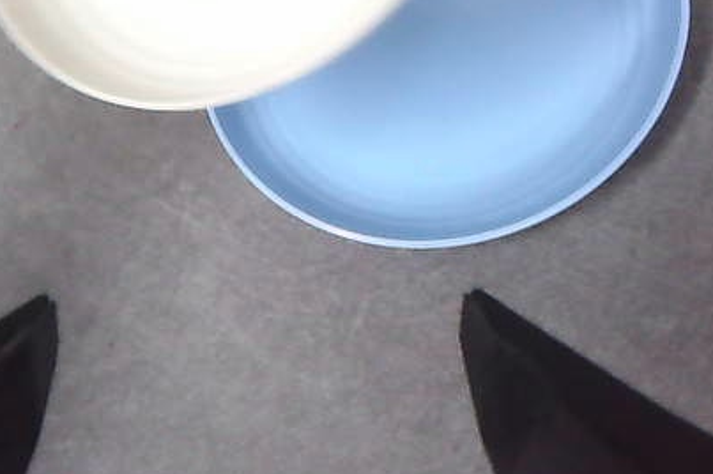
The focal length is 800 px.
(1) I'm aiming for the blue plate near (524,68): left or right from here?
Options: left | right
Solution: right
(2) how far forward along the gripper's pointing direction is the blue plate relative to the finger tips
Options: 83 centimetres | 165 centimetres | 42 centimetres | 21 centimetres
Solution: 21 centimetres
